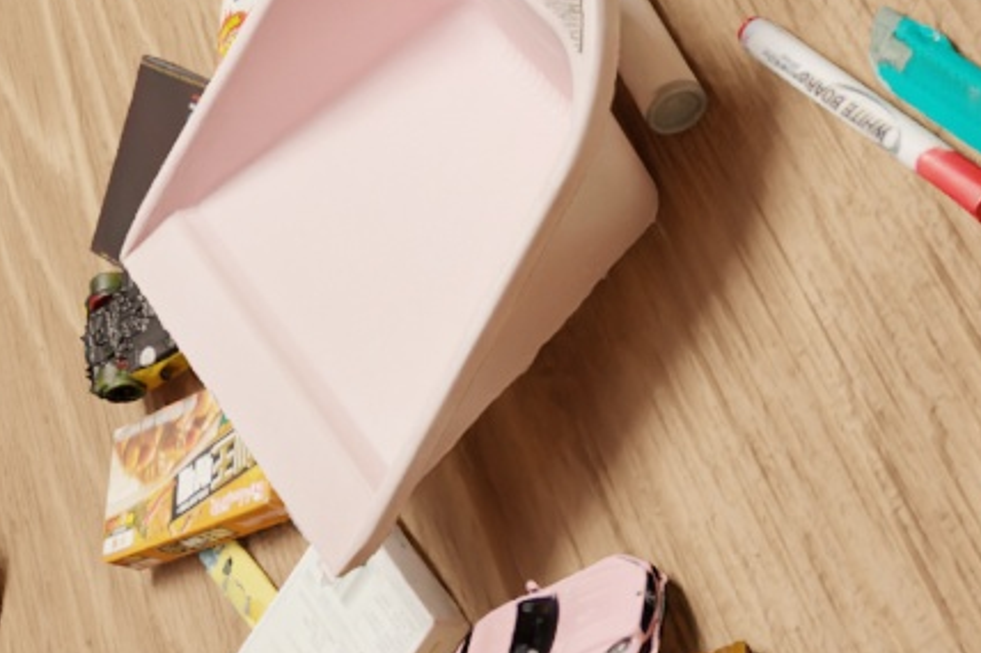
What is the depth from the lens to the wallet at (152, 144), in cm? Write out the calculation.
Opposite edges: (177, 64), (92, 252)
Real span across the line of sight: about 11.7 cm
Apparent span = sqrt((177 - 92)^2 + (252 - 64)^2) = 206 px
Focal length: about 2100 px
Depth = focal length * real span / apparent span = 2100 * 11.7 / 206 = 119.3 cm
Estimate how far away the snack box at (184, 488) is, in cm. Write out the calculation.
Opposite edges: (103, 558), (278, 495)
Real span across the line of sight: about 9.6 cm
Apparent span = sqrt((278 - 103)^2 + (558 - 495)^2) = 186 px
Depth = focal length * real span / apparent span = 2100 * 9.6 / 186 = 108.4 cm
